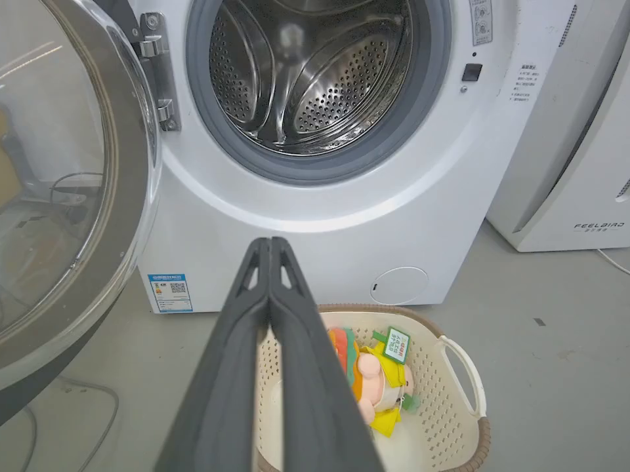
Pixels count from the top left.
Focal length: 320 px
Determine the distance from pixel (438,210) to pixel (173,387). Report lengths in cm. Return JSON. -> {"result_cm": 55.3}
Determine the distance from pixel (561,172) to pixel (587,391). Report lengths in cm. Return JSON. -> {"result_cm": 47.0}
Determine the distance from pixel (436,122) to pixel (553,43). Report lengths in cm. Return JSON. -> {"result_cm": 16.3}
What's the range from the camera to pixel (173,387) (cm)? Return JSON. -> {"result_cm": 54.8}
Checking: how far is pixel (553,43) from my camera right now (cm)? Return JSON. -> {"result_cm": 41.8}
What depth does the camera see pixel (587,391) at (cm)? Return JSON. -> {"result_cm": 62.3}
depth of pixel (561,172)
Report lengths in cm. Return JSON. -> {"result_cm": 78.8}
